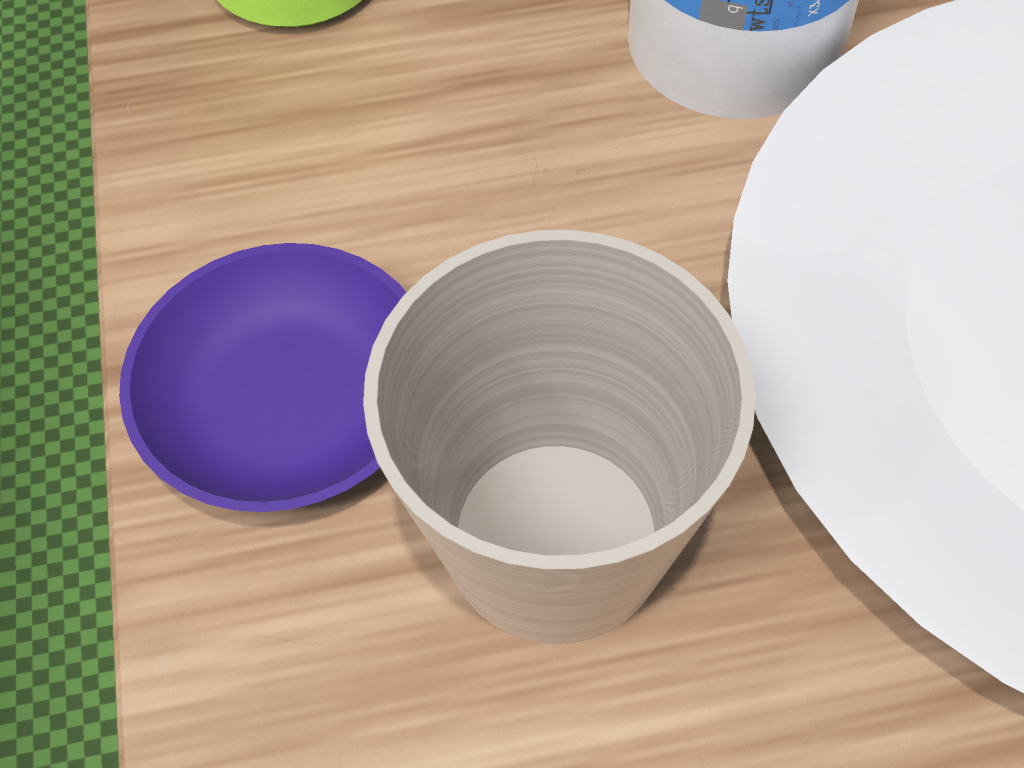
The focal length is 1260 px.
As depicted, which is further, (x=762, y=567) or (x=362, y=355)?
(x=362, y=355)

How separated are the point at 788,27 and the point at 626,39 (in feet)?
0.236

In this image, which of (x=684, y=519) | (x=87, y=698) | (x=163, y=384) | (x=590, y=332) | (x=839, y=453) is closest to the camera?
(x=684, y=519)

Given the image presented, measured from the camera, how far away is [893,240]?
393 mm

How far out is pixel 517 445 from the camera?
1.175 feet

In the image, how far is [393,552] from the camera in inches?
13.81

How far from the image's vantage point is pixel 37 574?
3.491 ft

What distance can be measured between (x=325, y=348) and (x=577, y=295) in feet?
0.328

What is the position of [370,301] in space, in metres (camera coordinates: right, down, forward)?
(-0.043, -0.025, 0.379)

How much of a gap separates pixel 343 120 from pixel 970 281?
8.34 inches

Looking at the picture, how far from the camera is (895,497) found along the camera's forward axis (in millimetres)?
340

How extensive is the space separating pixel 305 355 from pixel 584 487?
0.308 feet

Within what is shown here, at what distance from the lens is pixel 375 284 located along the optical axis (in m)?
0.377

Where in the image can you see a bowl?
(259, 377)

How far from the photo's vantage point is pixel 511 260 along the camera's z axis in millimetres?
302

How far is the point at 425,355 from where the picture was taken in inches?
11.98

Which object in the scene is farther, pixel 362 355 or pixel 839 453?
pixel 362 355

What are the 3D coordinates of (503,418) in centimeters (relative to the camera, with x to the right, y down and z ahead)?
(-0.2, 0.9, 34.6)
